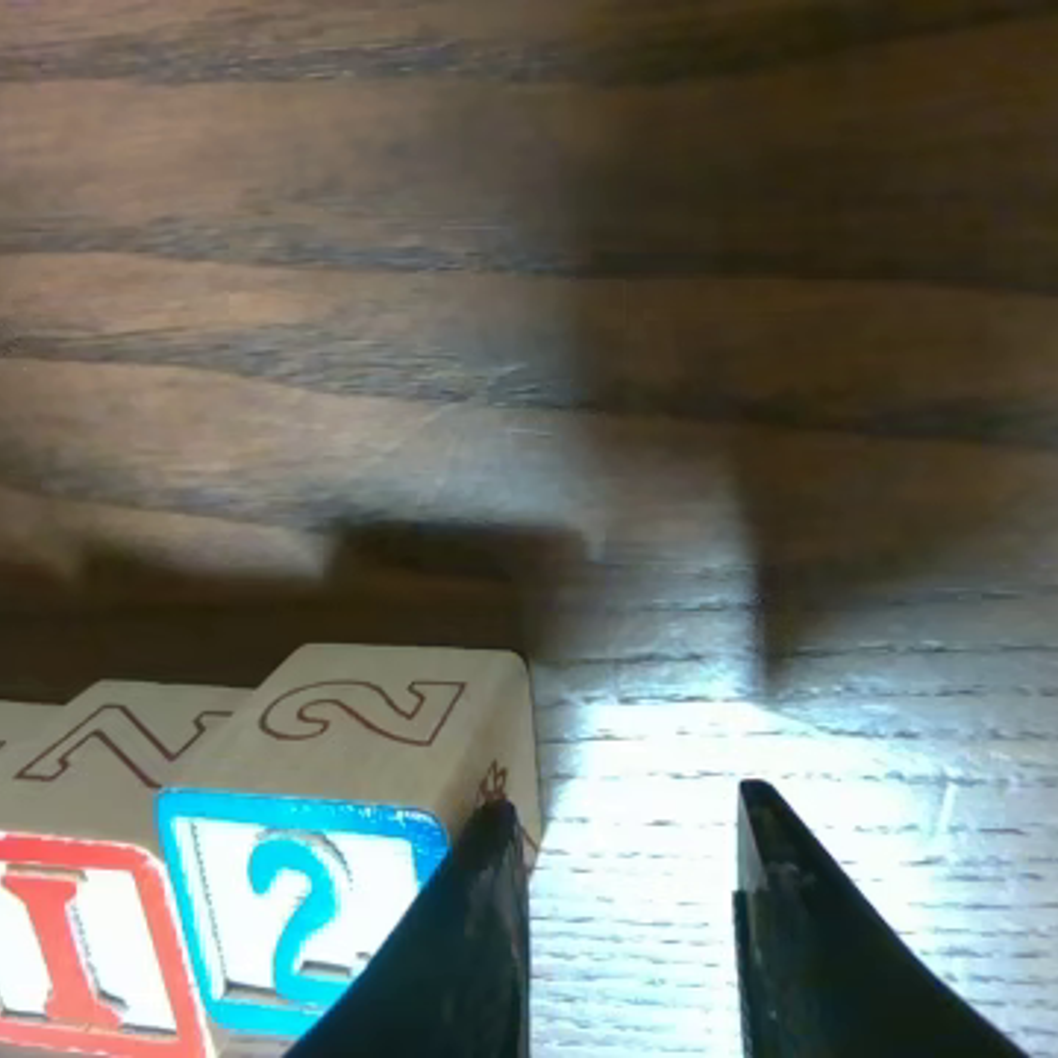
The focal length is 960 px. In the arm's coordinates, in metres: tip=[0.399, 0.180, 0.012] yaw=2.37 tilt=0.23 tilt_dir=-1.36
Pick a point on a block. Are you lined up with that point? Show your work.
Block: pixel (315, 812)
Where the gripper would land: (627, 767)
Offset right in the image ≈ -0.024 m
Offset up in the image ≈ 0.010 m, ignoring height (the point only appears below the landing spot because of the viewpoint)
Image right, in the arm's axes = (cos(yaw), sin(yaw)) = (cos(2.37), sin(2.37)) = (-0.717, 0.697)
Image up, in the arm's axes = (-sin(yaw), cos(yaw)) = (-0.697, -0.717)
Move = offset right · image right + offset up · image up = -0.024 · (-0.717, 0.697) + 0.010 · (-0.697, -0.717) = (0.010, -0.024) m
Goal = tip + move = (0.399, 0.180) + (0.010, -0.024) = (0.409, 0.156) m
Length of the move = √(0.010² + (-0.024)²) = 0.026 m
Lined up (within 0.02 m)? 0.026 ≥ 0.02, so no
